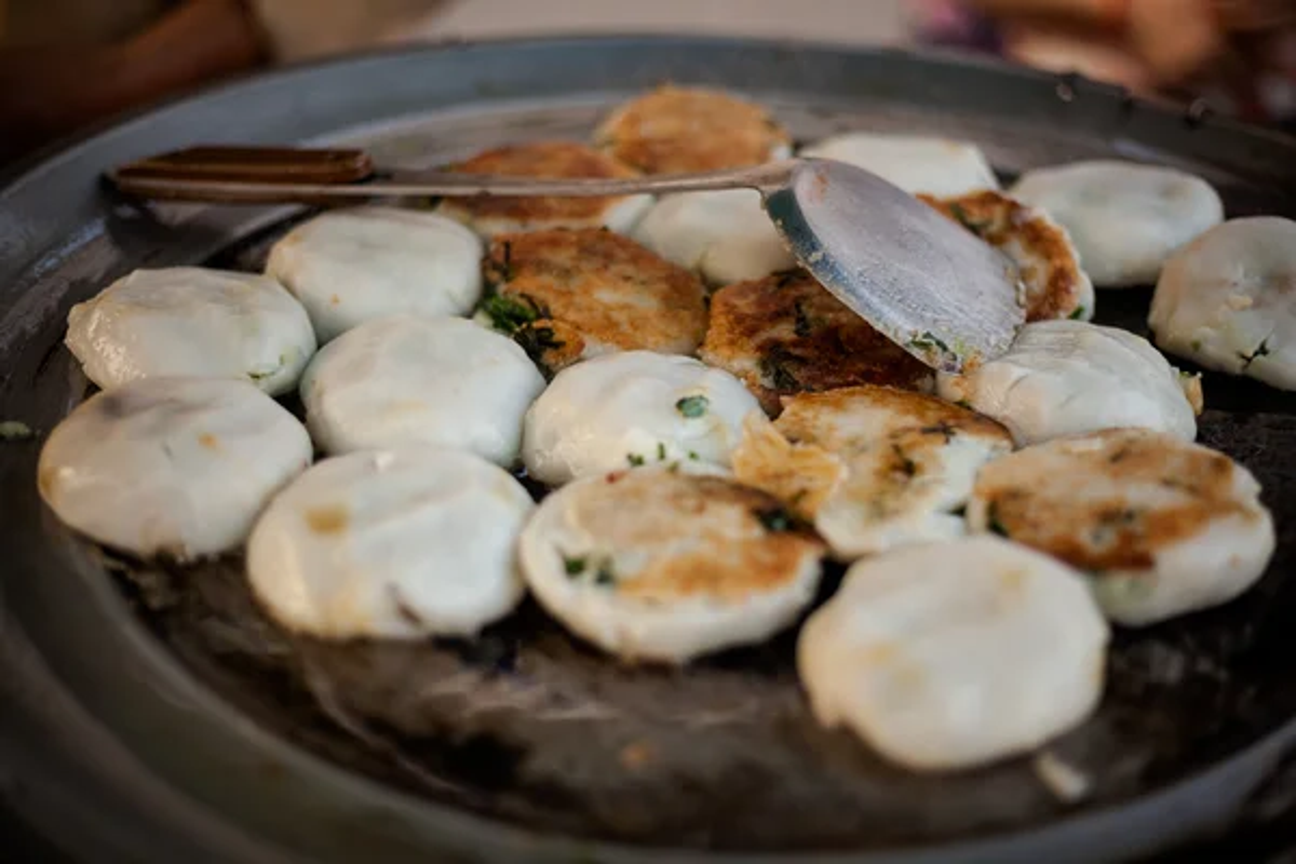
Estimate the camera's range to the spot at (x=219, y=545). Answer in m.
0.55 m
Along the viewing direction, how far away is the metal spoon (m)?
0.62 m
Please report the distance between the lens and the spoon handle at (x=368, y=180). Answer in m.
0.67 m
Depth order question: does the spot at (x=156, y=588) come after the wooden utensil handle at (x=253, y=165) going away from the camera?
no
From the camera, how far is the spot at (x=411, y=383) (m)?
0.58 m
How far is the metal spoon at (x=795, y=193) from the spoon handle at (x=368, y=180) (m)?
0.16 m
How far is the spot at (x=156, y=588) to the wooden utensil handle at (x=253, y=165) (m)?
0.19 m
